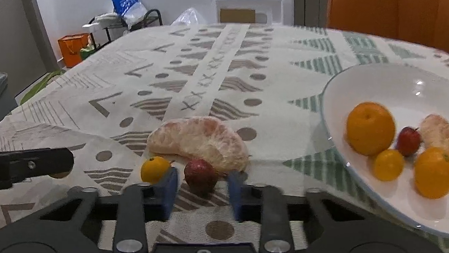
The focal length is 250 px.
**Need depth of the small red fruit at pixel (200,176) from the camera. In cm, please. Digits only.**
16.9

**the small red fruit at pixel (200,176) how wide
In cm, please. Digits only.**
2.5

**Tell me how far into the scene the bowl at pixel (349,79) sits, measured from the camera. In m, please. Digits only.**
0.212

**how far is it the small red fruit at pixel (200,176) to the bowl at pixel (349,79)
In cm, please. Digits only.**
16.6

